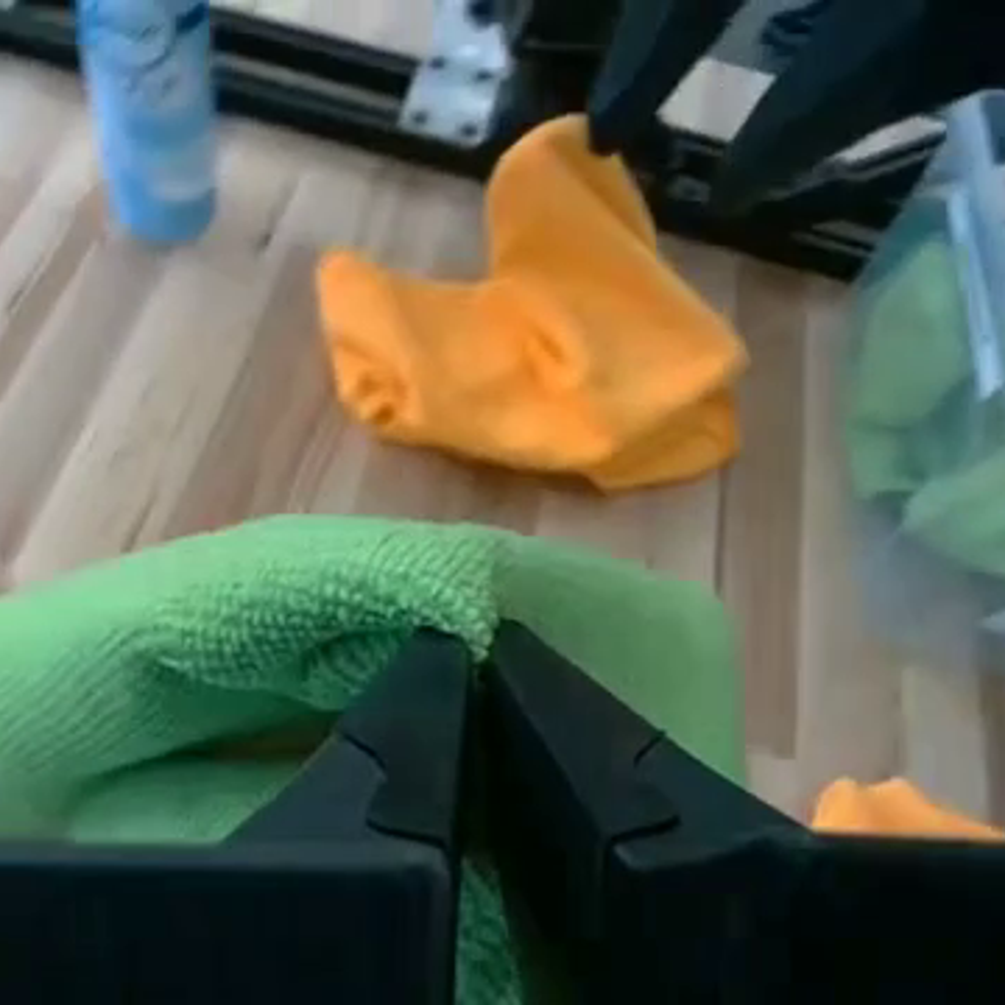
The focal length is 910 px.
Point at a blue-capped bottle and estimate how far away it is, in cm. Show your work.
Position in the image: (168, 196)
Opposite edges: (94, 123), (214, 117)
Size in the image = √((214 - 94)² + (123 - 117)²) = 120 px
Real size ≈ 5.8 cm
Distance from the camera = focal length · real size / size in the image = 910 · 5.8 / 120 = 44.0 cm
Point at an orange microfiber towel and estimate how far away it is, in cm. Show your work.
Position in the image: (551, 367)
Opposite edges: (394, 438), (668, 271)
Size in the image = √((668 - 394)² + (438 - 271)²) = 321 px
Real size ≈ 15.6 cm
Distance from the camera = focal length · real size / size in the image = 910 · 15.6 / 321 = 44.2 cm
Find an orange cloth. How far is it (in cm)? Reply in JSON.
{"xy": [886, 808], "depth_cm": 35.5}
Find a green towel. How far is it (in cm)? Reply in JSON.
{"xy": [99, 710], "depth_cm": 11.5}
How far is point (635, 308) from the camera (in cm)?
44.2
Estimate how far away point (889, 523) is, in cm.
42.9
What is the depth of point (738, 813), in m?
0.062
